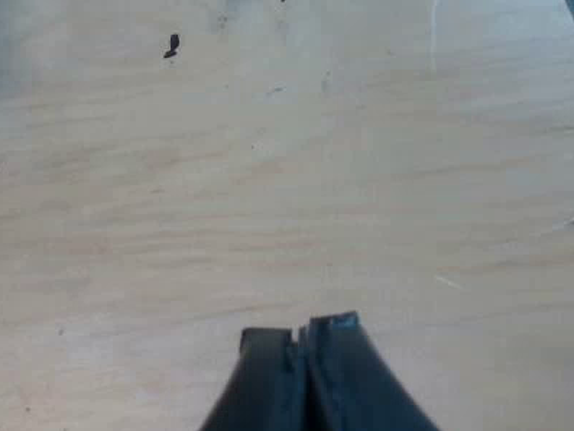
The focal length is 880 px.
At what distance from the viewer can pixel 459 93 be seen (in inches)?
13.57

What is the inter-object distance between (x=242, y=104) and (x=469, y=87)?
0.296 ft

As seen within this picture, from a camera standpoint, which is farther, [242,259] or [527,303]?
[242,259]

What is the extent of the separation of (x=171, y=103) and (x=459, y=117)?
0.380ft

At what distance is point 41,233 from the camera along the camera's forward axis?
0.34m

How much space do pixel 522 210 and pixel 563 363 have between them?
58 mm

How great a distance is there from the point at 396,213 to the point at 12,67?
18.2cm

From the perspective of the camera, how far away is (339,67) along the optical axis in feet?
1.18

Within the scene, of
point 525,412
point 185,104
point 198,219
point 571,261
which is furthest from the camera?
point 185,104

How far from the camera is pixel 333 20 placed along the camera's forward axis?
1.222 feet

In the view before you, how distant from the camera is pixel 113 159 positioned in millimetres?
349

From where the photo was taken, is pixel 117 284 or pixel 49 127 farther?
pixel 49 127

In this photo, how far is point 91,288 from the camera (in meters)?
0.32

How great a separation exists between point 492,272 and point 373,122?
0.08m

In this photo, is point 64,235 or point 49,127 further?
point 49,127

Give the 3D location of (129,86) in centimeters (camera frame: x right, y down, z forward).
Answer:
(-6.6, -5.4, 36.8)

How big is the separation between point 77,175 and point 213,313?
0.278 ft

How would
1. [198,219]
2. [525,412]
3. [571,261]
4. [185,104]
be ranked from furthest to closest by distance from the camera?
[185,104]
[198,219]
[571,261]
[525,412]

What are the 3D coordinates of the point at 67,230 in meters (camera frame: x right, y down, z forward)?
(-0.083, 0.006, 0.335)

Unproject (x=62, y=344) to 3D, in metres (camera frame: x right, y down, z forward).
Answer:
(-0.078, 0.045, 0.311)

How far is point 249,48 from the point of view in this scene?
371mm

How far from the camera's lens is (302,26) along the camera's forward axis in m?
0.37

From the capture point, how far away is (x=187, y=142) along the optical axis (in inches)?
13.76
